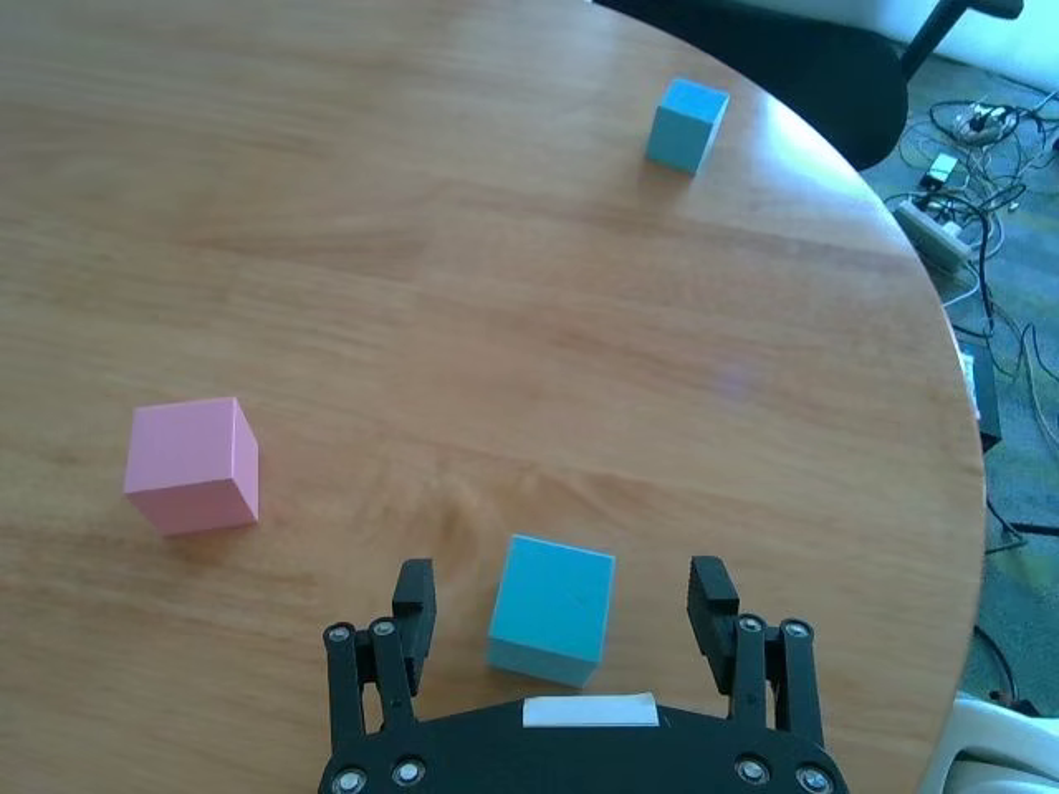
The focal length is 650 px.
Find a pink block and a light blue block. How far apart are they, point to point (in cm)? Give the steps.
Pink block: at (194, 467), depth ~ 18.9 cm
Light blue block: at (553, 609), depth ~ 17.2 cm
Difference across the image ~ 11.0 cm
Depth difference = 18.9 - 17.2 = 1.7 cm
Straight-line distance = sqrt(difference across the image**2 + depth difference**2) = sqrt(11.0**2 + 1.7**2) = 11.1 cm
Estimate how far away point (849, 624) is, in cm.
20.9
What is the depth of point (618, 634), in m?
0.201
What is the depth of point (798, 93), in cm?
101.5
